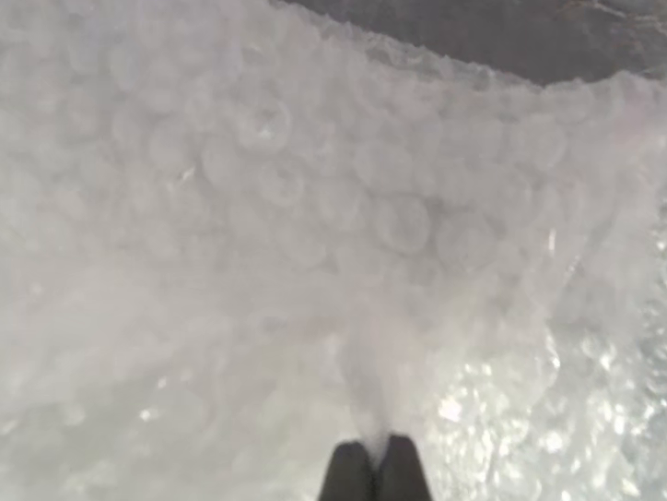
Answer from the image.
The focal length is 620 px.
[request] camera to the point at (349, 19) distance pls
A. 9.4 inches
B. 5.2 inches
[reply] B
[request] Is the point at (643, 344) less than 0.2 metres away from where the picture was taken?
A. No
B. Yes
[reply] B
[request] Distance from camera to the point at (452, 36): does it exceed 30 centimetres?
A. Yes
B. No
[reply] B
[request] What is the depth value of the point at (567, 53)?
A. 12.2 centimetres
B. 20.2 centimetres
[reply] A
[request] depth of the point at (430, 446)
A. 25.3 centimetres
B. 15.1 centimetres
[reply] B
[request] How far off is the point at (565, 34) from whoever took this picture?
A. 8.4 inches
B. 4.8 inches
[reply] B
